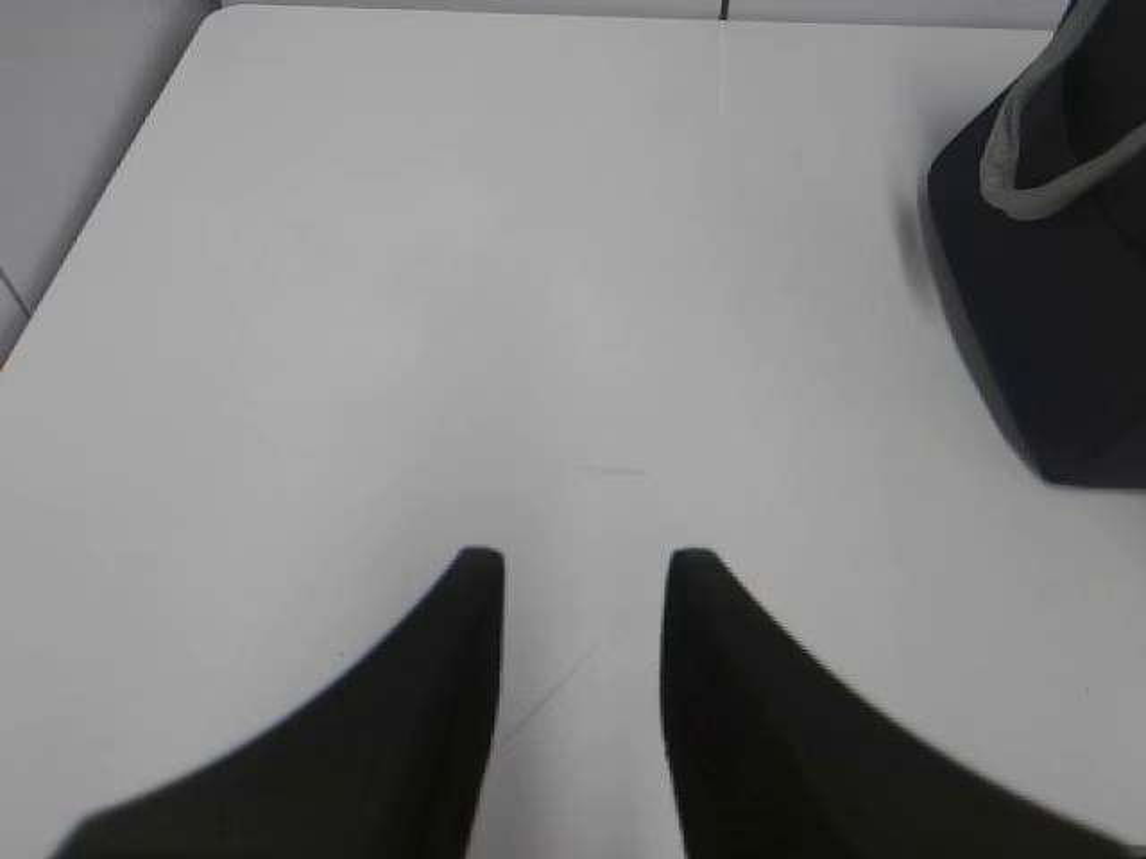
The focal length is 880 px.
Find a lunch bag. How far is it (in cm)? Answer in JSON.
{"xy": [1059, 303], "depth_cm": 41.6}
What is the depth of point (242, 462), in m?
0.436
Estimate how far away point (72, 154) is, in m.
0.548
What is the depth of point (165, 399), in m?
0.462
